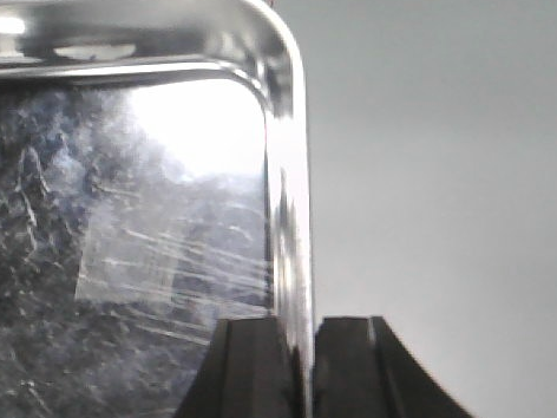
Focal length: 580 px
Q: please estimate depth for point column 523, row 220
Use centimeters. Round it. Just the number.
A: 122
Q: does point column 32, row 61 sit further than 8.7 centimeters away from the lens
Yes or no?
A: Yes
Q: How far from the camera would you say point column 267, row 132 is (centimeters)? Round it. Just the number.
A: 19
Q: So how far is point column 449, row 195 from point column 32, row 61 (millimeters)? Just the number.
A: 1156
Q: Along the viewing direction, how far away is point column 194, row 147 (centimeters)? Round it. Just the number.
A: 19
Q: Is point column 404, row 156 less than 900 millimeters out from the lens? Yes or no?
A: No
